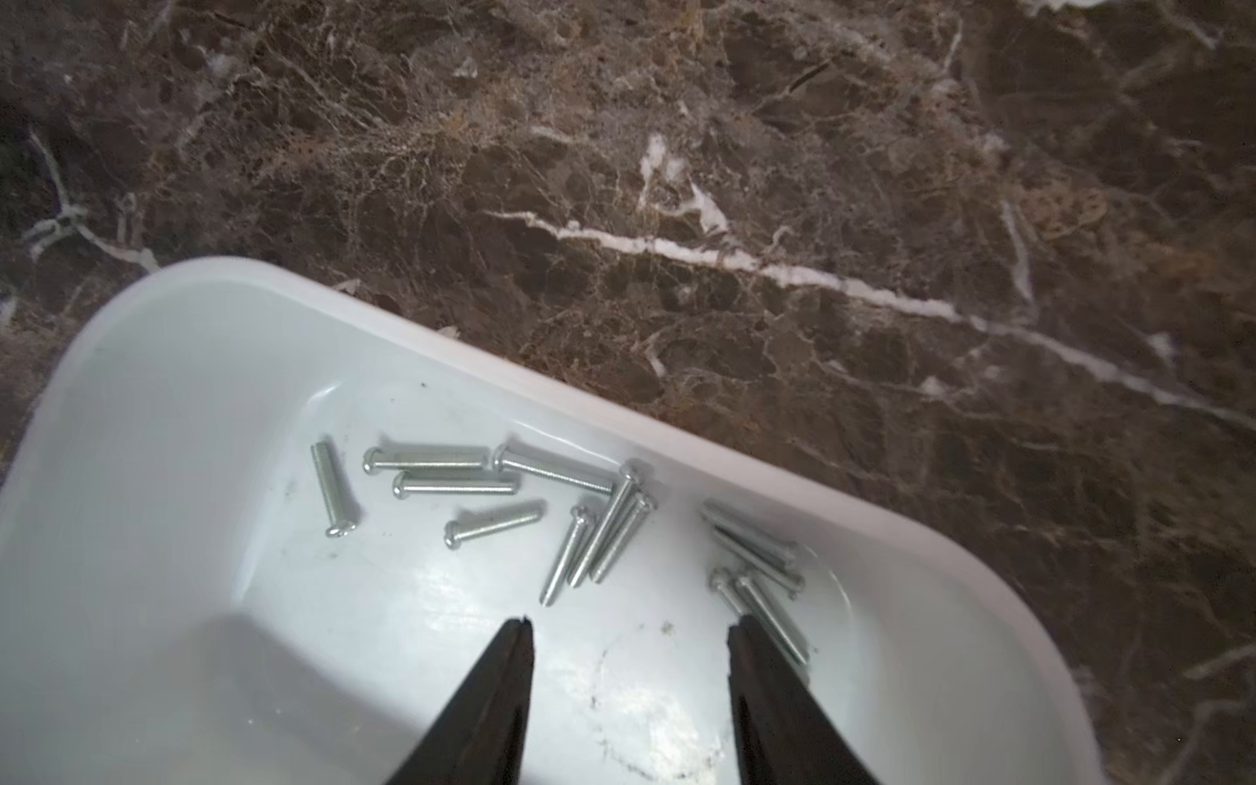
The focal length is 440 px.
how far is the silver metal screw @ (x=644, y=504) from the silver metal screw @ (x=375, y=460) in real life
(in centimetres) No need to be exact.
10

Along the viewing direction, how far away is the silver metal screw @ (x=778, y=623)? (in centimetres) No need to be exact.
14

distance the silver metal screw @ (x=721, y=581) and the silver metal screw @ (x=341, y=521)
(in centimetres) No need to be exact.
14

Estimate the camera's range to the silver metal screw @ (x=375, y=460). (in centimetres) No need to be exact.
16

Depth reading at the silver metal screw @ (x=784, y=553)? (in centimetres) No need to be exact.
15

